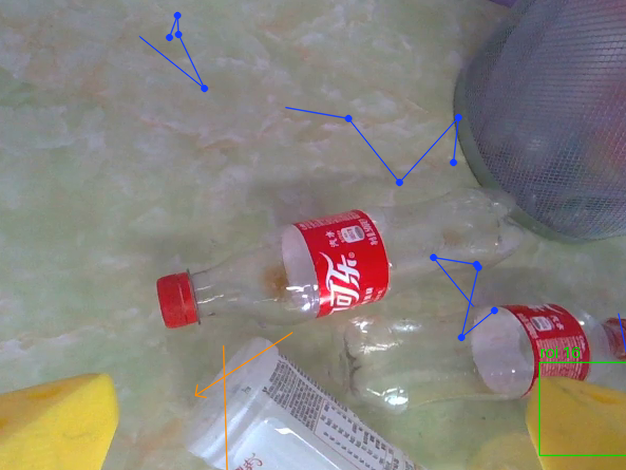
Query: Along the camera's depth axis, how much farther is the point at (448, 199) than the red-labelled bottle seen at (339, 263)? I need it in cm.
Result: 5.1
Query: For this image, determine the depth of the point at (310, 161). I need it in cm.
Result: 31.6
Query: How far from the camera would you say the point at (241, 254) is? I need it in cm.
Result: 24.6
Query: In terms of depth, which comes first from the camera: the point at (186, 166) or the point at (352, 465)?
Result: point at (352, 465)
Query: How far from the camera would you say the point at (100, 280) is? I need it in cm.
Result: 25.5
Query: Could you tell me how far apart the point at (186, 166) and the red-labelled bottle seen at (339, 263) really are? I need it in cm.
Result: 13.2
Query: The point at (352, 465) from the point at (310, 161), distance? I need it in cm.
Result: 20.5
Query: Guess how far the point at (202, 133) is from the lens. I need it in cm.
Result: 29.7
